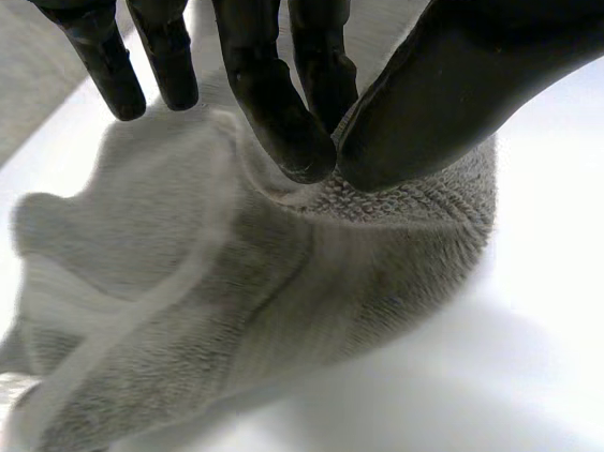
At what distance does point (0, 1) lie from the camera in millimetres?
556

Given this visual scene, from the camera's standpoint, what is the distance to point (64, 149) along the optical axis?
519 millimetres

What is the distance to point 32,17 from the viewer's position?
0.585 metres

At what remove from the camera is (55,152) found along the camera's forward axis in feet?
1.736

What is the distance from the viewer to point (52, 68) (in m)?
0.614

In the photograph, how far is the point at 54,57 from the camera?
2.013ft

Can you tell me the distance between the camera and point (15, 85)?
585 millimetres

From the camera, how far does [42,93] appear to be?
2.004ft
